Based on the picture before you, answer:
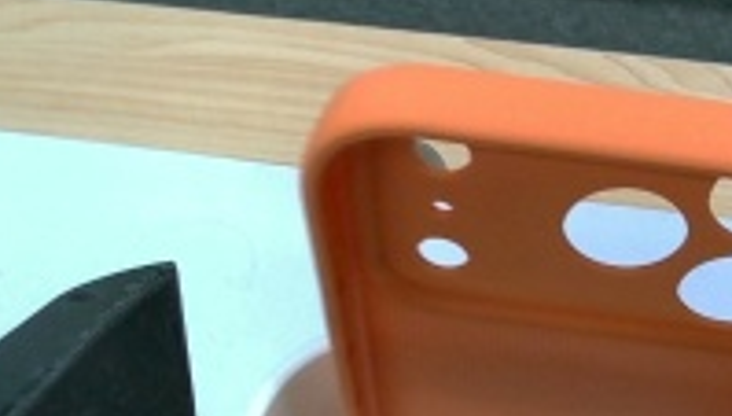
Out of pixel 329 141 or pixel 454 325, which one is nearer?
pixel 329 141

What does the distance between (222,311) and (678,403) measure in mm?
163

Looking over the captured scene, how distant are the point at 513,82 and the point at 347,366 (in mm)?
56

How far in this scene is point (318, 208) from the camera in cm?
10.0

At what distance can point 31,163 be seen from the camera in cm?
30.5

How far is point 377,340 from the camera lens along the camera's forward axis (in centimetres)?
13.0

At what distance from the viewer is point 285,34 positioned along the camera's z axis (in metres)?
0.364

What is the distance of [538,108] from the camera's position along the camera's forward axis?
8.9 cm

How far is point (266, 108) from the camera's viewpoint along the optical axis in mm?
336

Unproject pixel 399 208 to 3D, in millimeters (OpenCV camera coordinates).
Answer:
(5, 0, 110)

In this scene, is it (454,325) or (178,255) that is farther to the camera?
(178,255)

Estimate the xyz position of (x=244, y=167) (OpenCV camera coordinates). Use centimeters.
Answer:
(-4.1, -1.4, 29.3)

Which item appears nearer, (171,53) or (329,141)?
(329,141)

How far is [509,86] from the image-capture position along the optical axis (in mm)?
91

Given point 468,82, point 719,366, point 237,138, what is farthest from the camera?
point 237,138

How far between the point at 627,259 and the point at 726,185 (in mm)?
53

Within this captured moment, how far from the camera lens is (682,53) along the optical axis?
3.951ft

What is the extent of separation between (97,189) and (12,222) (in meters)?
0.028

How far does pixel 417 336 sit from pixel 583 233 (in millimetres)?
146

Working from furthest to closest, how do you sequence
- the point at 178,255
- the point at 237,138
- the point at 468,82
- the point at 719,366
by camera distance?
the point at 237,138, the point at 178,255, the point at 719,366, the point at 468,82

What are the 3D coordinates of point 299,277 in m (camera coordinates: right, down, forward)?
(-0.020, 0.023, 0.262)

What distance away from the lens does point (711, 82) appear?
319mm
